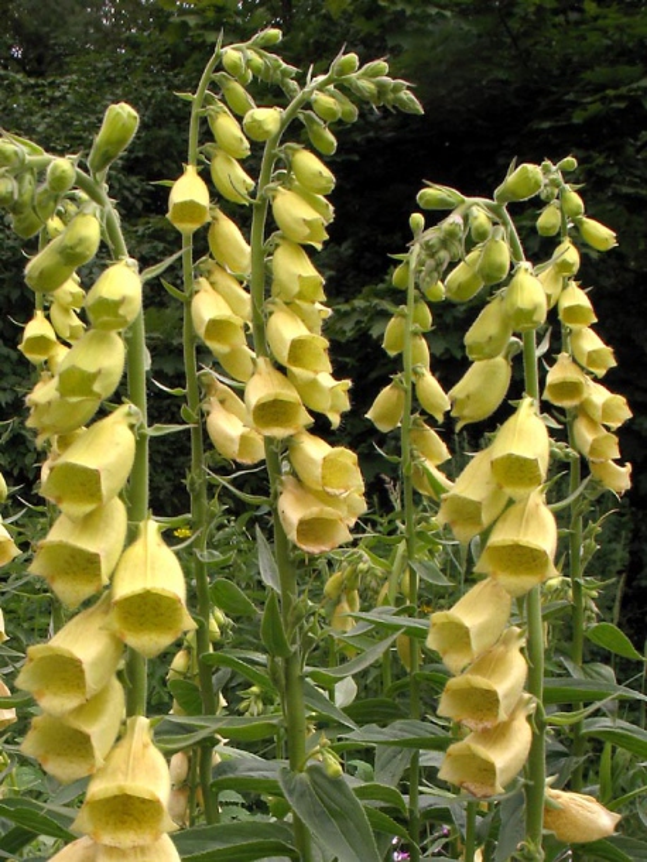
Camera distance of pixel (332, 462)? around 620 millimetres
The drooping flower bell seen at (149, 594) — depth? around 535 millimetres
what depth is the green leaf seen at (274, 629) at around 579 millimetres
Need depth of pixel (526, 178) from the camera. around 588 millimetres
